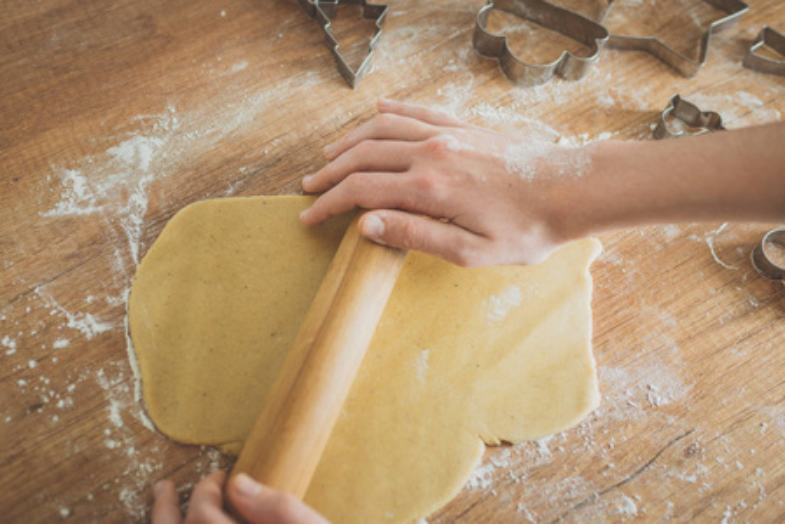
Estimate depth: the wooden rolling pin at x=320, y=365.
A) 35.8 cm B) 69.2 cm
A
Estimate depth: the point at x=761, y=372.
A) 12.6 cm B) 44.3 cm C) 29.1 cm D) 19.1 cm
B
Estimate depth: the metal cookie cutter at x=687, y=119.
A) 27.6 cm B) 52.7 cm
B
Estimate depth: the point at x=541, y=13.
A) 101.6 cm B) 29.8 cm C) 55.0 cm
C
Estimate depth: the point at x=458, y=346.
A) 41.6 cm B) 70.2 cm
A
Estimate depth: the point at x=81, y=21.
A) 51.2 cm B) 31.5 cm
A
